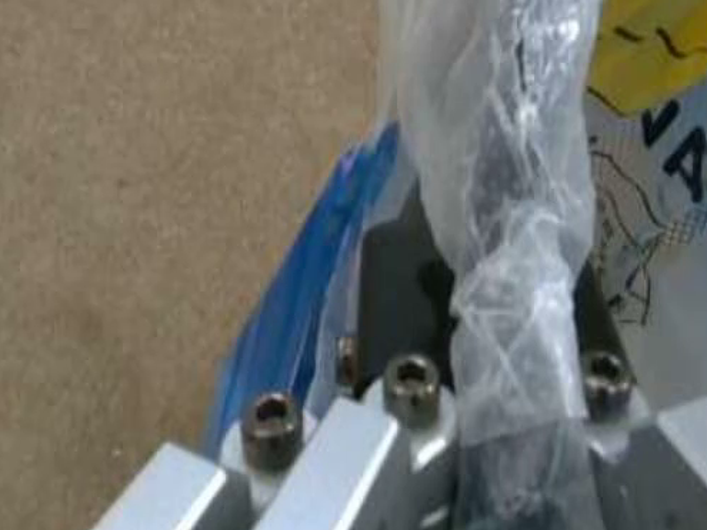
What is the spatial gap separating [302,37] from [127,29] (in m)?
0.11

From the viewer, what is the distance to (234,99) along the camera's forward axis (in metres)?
0.45

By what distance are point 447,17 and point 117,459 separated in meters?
0.32

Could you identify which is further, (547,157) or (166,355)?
(166,355)

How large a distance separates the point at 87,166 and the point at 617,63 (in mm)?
319

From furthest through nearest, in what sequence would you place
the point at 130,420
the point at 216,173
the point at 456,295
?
the point at 216,173
the point at 130,420
the point at 456,295

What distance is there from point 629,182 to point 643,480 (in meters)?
0.15

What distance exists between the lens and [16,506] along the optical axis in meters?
0.36

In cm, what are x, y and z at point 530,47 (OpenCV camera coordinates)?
(2.7, -2.5, 10.3)

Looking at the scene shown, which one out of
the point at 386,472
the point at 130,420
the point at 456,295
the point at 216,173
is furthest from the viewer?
the point at 216,173

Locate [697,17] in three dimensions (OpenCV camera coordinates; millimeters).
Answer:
(91, -49, 174)

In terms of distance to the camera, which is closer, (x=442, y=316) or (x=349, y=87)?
(x=442, y=316)

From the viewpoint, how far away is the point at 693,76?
19.0 centimetres

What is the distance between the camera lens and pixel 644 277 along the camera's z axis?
0.820 feet

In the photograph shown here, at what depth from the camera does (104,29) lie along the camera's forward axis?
43.3 centimetres

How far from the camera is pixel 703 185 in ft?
0.71

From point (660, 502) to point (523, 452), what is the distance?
0.058 ft

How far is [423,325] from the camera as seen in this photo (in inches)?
4.38

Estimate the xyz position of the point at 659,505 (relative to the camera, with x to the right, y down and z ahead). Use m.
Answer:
(0.038, 0.022, 0.084)

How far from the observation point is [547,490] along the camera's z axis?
9.2cm

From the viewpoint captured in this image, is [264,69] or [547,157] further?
[264,69]

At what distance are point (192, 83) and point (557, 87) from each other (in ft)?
1.22

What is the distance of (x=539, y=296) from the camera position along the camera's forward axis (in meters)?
0.10
